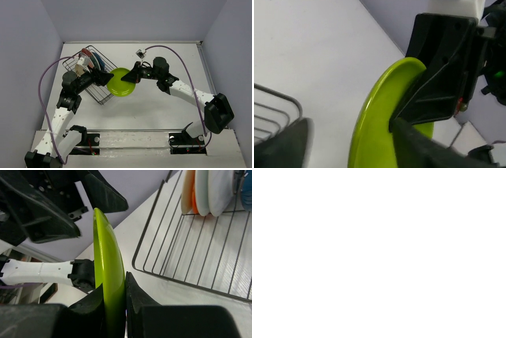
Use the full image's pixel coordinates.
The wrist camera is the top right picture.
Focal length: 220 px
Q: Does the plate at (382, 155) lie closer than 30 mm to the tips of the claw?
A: No
